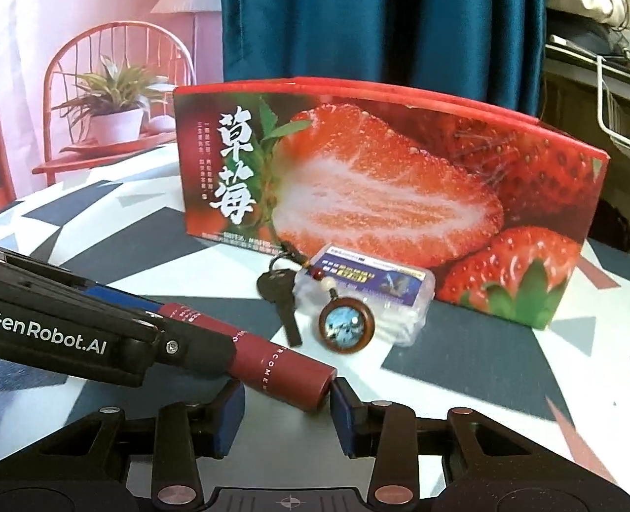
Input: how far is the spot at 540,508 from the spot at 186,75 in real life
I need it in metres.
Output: 1.036 metres
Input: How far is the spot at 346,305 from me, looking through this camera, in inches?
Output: It's roughly 7.6 inches from the lens.
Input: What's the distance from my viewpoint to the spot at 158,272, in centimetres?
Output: I'd estimate 25.7 centimetres.
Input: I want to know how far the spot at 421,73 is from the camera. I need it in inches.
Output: 17.4 inches.
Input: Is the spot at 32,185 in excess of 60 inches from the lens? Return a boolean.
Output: false
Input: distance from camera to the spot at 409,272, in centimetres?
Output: About 22.4 centimetres.
